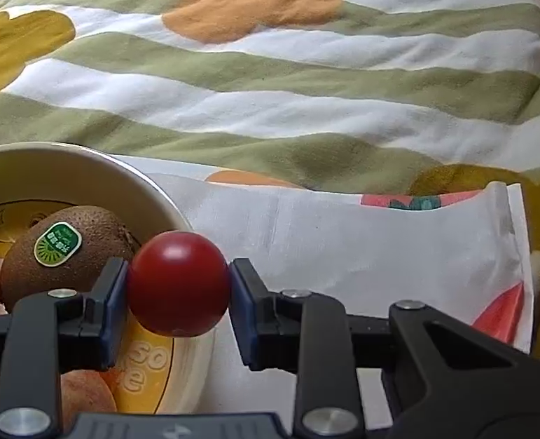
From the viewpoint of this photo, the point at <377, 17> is 66.5 centimetres away.
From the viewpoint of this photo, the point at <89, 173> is 24.5 centimetres away.
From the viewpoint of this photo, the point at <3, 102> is 55.0 centimetres away.
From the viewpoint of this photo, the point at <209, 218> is 26.5 centimetres away.
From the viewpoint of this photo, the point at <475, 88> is 56.6 centimetres away.
